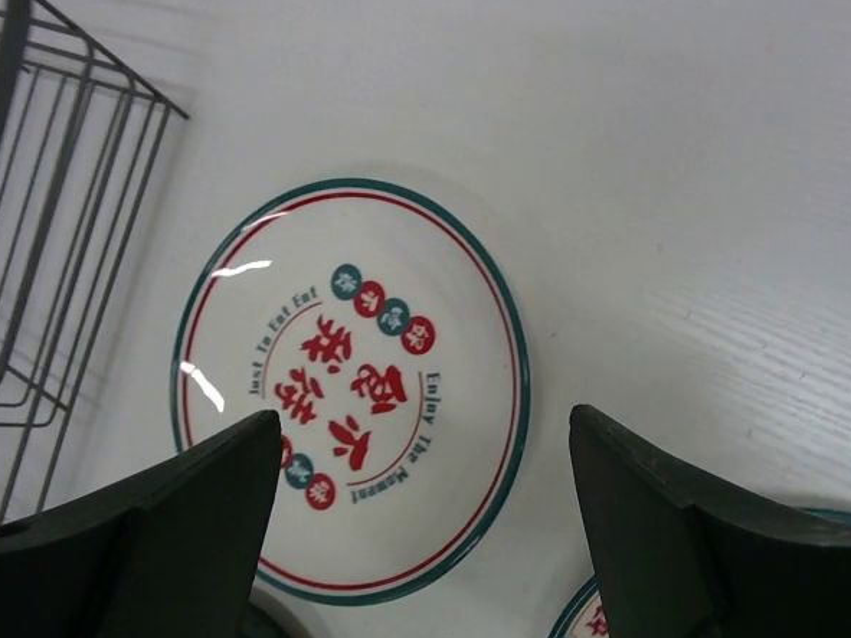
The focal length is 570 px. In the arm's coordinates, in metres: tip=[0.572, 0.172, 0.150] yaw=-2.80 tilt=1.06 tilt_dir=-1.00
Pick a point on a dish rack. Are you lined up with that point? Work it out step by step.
Dish rack: at (36, 339)
Spot straight below the gripper: (528, 422)
Error right in the picture ≈ -0.342 m
Error up in the picture ≈ 0.062 m
Picture right, in the arm's axes = (cos(yaw), sin(yaw)) = (cos(-2.80), sin(-2.80)) = (-0.942, -0.335)
Picture up, in the arm's axes = (-sin(yaw), cos(yaw)) = (0.335, -0.942)
Move = error right × picture right + error up × picture up = -0.342 × (-0.942, -0.335) + 0.062 × (0.335, -0.942) = (0.343, 0.056) m
New position = tip + move = (0.572, 0.172) + (0.343, 0.056) = (0.915, 0.228) m
Length of the move = √(0.343² + 0.056²) = 0.348 m
Lined up (within 0.02 m)? 0.348 ≥ 0.02, so no
